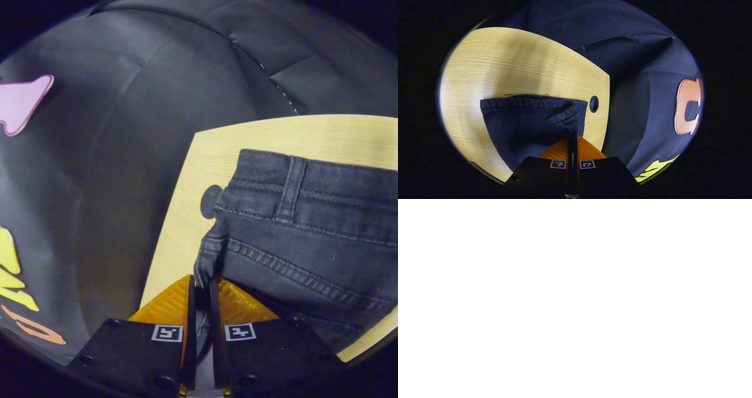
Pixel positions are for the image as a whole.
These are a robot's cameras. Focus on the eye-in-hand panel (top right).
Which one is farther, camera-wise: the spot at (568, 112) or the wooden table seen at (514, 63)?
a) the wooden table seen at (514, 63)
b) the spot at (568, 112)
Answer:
b
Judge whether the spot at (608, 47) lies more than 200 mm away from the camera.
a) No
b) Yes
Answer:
b
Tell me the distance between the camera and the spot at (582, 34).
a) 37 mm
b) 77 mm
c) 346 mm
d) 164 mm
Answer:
c
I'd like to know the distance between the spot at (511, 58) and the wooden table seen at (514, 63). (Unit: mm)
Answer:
12 mm
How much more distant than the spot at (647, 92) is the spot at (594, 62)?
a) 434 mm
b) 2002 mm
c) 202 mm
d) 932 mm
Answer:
c
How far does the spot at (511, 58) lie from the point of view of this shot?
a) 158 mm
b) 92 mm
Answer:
b
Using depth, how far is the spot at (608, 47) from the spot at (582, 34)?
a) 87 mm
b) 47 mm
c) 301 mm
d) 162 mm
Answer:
d
